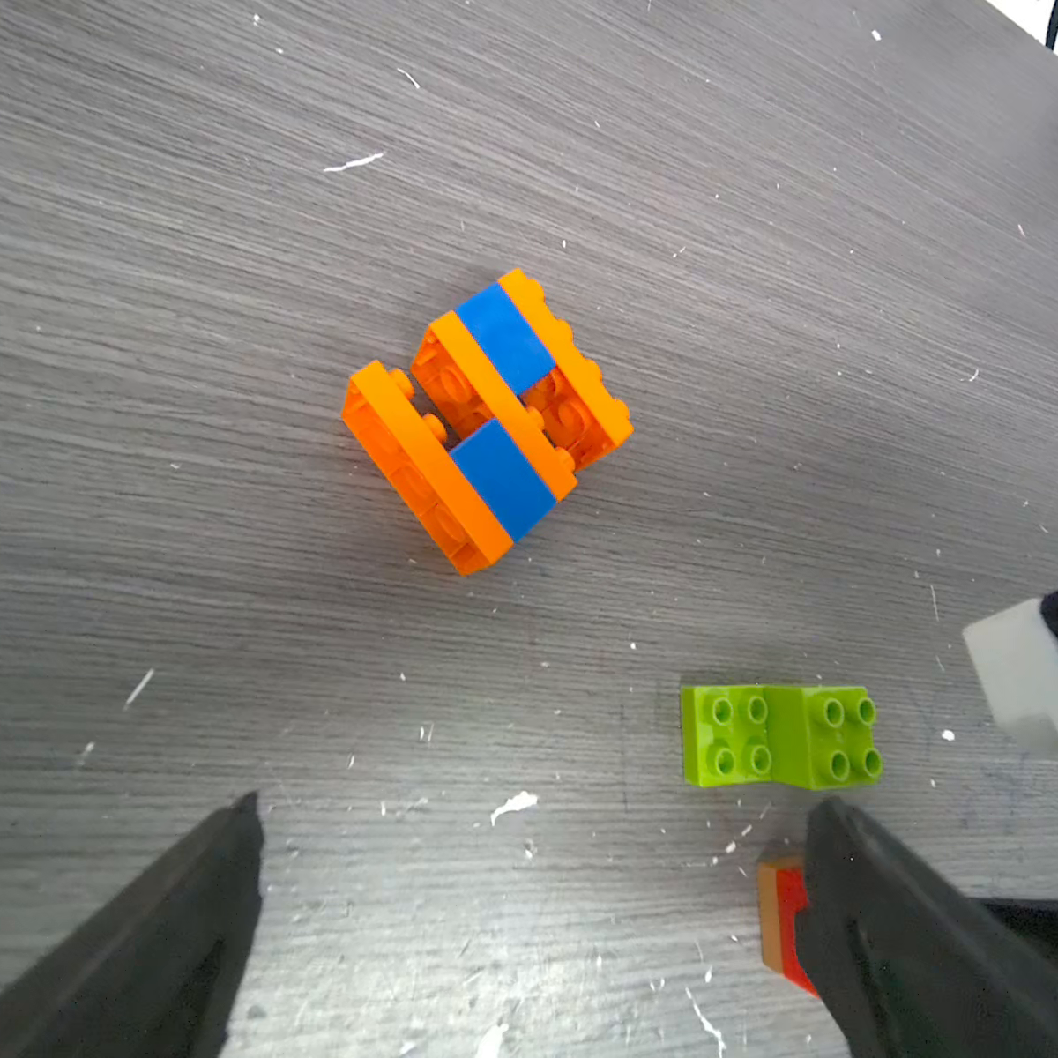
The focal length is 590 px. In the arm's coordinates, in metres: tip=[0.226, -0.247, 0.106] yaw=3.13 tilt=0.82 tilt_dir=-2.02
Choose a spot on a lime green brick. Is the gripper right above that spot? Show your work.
Lime green brick: pixel (764, 733)
Where the gripper would land: (392, 768)
Offset right in the image ≈ 0.134 m
Offset up in the image ≈ 0.006 m
Image right, in the arm's axes = (cos(yaw), sin(yaw)) = (cos(3.13), sin(3.13)) = (-1.000, 0.012)
Image up, in the arm's axes = (-sin(yaw), cos(yaw)) = (-0.012, -1.000)
Move = offset right × image right + offset up × image up = 0.134 × (-1.000, 0.012) + 0.006 × (-0.012, -1.000) = (-0.134, -0.004) m
Target = tip + move = (0.226, -0.247) + (-0.134, -0.004) = (0.092, -0.251) m
Length of the move = √((-0.134)² + (-0.004)²) = 0.134 m
Lined up (within 0.02 m)? 0.134 ≥ 0.02, so no
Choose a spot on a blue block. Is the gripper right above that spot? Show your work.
Blue block: pixel (488, 457)
Where the gripper would land: (392, 768)
Offset right in the image ≈ 0.016 m
Offset up in the image ≈ 0.083 m
Image right, in the arm's axes = (cos(yaw), sin(yaw)) = (cos(3.13), sin(3.13)) = (-1.000, 0.012)
Image up, in the arm's axes = (-sin(yaw), cos(yaw)) = (-0.012, -1.000)
Move = offset right × image right + offset up × image up = 0.016 × (-1.000, 0.012) + 0.083 × (-0.012, -1.000) = (-0.017, -0.083) m
Target = tip + move = (0.226, -0.247) + (-0.017, -0.083) = (0.209, -0.330) m
Length of the move = √((-0.017)² + (-0.083)²) = 0.085 m
Lined up (within 0.02 m)? 0.085 ≥ 0.02, so no
